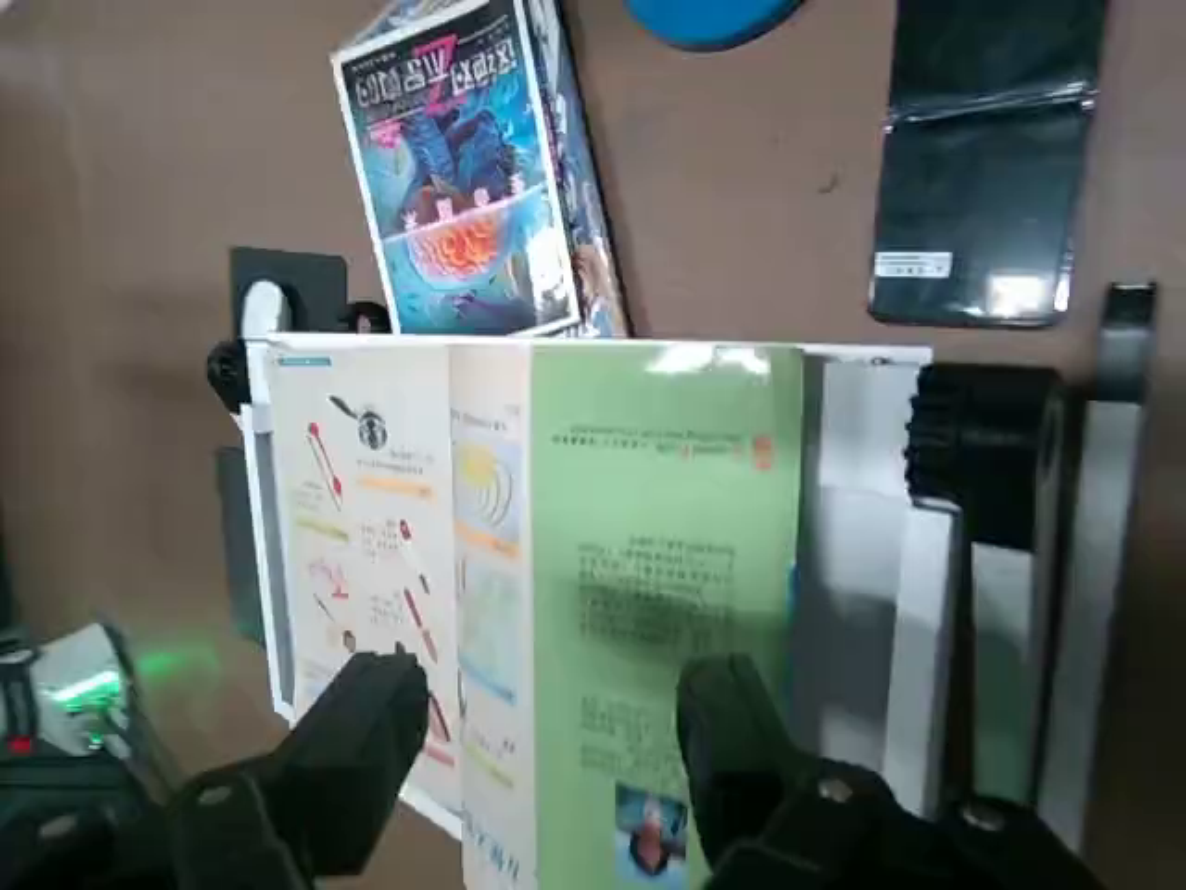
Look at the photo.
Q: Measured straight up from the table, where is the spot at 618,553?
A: Roughly 15.5 cm
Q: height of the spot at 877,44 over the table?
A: Roughly 0.0 cm
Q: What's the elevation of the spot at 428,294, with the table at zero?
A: Roughly 3.3 cm
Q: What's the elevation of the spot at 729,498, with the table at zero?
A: Roughly 14.5 cm
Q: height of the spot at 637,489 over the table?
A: Roughly 15.2 cm
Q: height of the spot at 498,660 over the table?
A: Roughly 15.9 cm
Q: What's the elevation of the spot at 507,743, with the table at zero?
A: Roughly 16.1 cm
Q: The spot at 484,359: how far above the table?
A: Roughly 15.2 cm
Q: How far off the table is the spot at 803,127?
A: Roughly 0.0 cm
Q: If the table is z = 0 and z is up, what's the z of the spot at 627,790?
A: Roughly 15.6 cm
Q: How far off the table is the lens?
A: Roughly 33.4 cm
